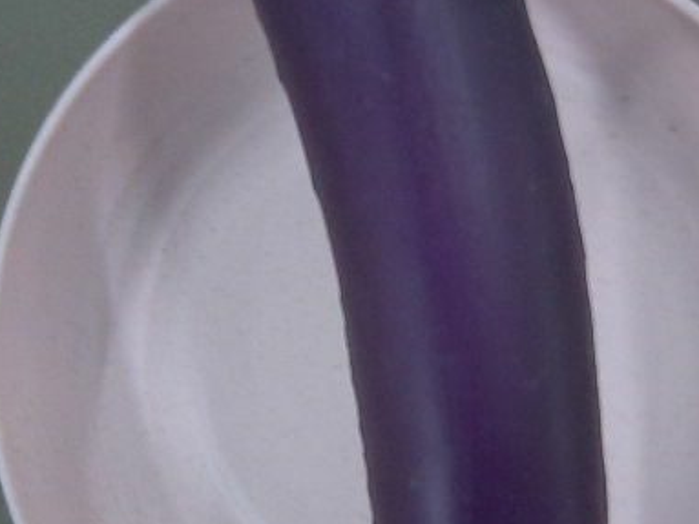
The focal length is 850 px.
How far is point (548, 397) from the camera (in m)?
0.097
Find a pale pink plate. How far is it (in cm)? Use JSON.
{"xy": [130, 417], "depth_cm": 22.4}
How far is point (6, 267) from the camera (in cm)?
21.3
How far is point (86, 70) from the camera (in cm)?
20.6
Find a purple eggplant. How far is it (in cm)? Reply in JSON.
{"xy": [442, 327], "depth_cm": 9.4}
